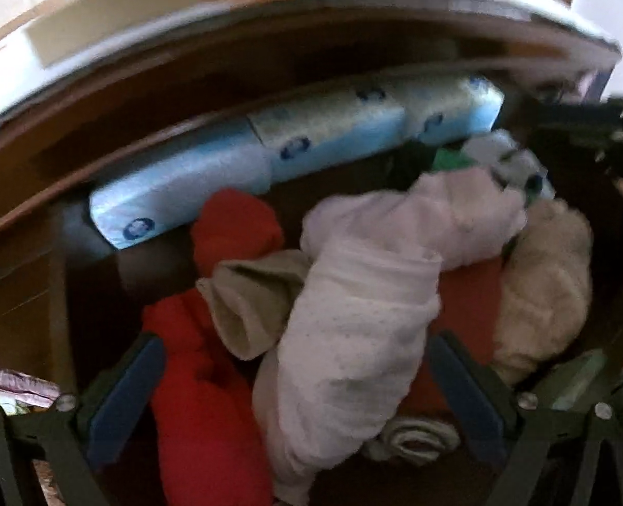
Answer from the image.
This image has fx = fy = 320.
Operator: From the camera, how far is the surface at (311,62)? No need to be exact.
Robot: 13cm
Operator: Depth of the surface at (401,301) from the viewer? No need to be exact.
Robot: 11cm
Operator: Is the distance from the camera to the surface at (366,95) greater than the distance to the surface at (246,7)? True or false?
Robot: true
Operator: What's the depth to the surface at (460,81)? No need to be exact.
Robot: 25cm
Operator: is the surface at (373,162) closer than 10cm to the camera
True or false?
Robot: false
Operator: Estimate depth: the surface at (336,121). No need to be exact.
Robot: 22cm
